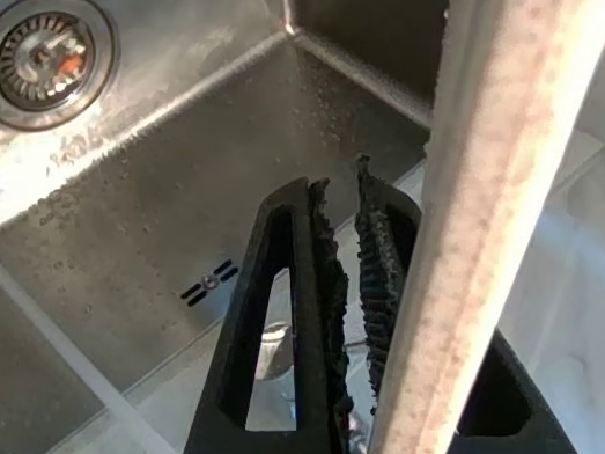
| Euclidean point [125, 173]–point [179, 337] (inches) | 7 |
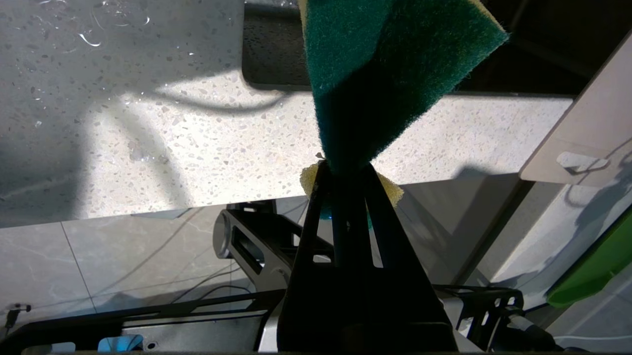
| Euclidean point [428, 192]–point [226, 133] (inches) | 25 |
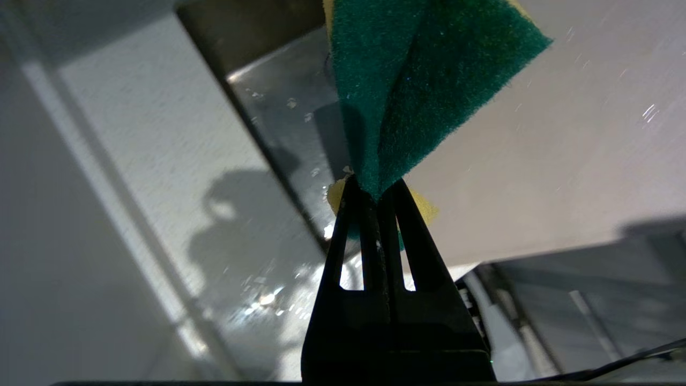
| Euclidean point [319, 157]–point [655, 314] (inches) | 29 |
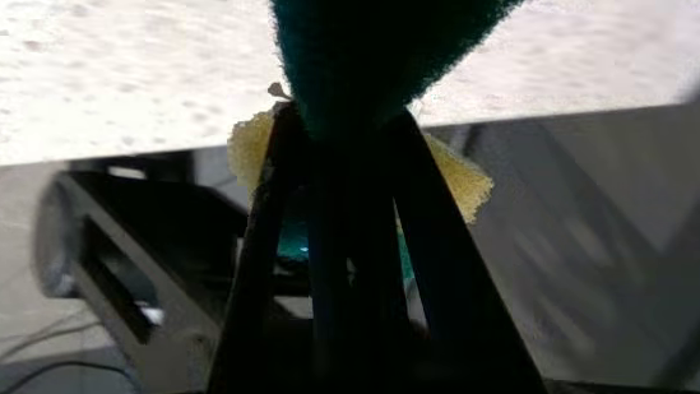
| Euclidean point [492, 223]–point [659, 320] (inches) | 9 |
